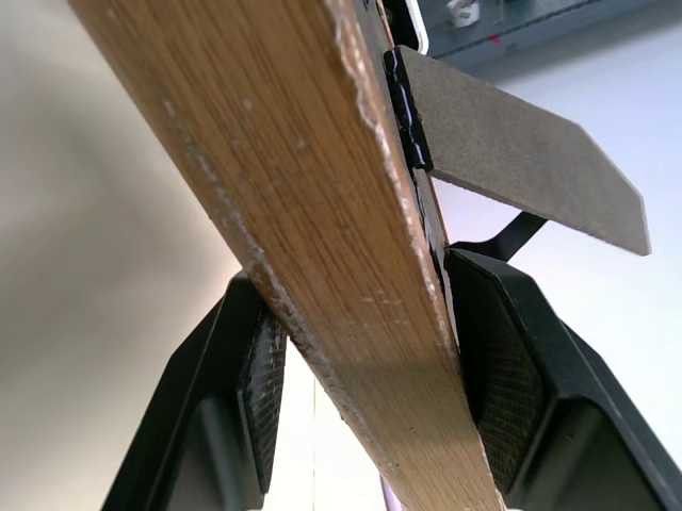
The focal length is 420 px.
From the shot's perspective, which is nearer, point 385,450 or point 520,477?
point 520,477

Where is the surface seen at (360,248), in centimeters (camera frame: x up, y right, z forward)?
(0.1, 0.4, 6.1)

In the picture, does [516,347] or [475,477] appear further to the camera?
[475,477]

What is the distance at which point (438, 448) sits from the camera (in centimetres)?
8.6

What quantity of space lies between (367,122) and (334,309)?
0.093ft

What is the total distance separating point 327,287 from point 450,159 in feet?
0.142

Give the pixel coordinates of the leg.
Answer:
[522, 160]

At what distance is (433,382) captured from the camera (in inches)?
2.84

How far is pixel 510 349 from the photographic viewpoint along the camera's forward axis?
0.065 metres

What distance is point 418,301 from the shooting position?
0.063 metres

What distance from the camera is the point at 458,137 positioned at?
0.095m

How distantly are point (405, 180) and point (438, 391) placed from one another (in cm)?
3.9

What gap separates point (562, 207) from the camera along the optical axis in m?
0.113

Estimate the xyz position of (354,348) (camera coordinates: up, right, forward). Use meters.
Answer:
(-0.015, 0.003, 0.069)

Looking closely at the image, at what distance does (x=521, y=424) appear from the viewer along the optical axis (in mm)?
63

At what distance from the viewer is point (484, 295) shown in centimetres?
7.3

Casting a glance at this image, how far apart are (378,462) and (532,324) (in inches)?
2.07
